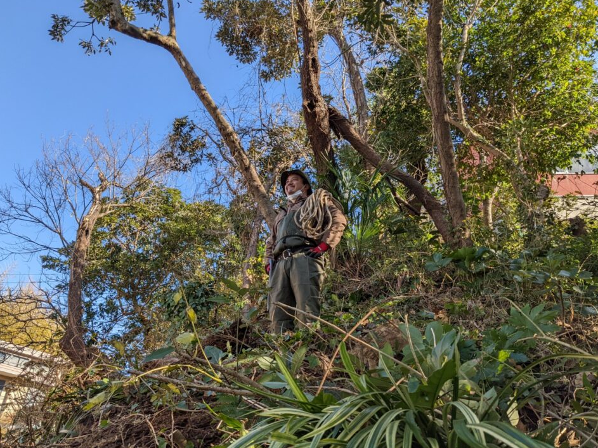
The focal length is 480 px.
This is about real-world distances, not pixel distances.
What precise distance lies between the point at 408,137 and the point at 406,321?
26.4ft

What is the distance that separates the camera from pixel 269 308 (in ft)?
14.1

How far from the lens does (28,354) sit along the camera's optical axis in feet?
11.9

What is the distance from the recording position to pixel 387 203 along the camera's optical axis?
6846mm

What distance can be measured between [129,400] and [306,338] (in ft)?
3.49

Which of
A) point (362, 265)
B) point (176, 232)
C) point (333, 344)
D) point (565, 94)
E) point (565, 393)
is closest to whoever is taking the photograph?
point (565, 393)

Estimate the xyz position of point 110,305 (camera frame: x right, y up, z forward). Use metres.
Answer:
(-5.16, -2.22, 13.08)

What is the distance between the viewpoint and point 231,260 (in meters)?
9.84

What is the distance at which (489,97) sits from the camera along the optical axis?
9.38m

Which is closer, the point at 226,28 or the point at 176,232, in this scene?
the point at 226,28

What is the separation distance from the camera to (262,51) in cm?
977

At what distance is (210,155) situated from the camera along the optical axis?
1106 cm

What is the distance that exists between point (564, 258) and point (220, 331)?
2.43 m

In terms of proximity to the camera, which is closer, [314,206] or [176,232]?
[314,206]

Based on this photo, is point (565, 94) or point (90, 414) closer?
point (90, 414)

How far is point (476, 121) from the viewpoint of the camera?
9.53 meters

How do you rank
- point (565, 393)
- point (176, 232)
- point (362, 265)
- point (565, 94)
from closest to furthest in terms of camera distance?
point (565, 393) → point (362, 265) → point (565, 94) → point (176, 232)

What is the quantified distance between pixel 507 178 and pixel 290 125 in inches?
170

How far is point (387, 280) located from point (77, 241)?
32.7 ft

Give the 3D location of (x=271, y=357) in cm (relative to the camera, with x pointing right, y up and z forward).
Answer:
(-13, -65, 235)

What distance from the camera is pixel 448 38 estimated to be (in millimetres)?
8278

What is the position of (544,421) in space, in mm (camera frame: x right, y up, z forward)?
(960, -775, 1904)

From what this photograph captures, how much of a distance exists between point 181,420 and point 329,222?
8.03 ft
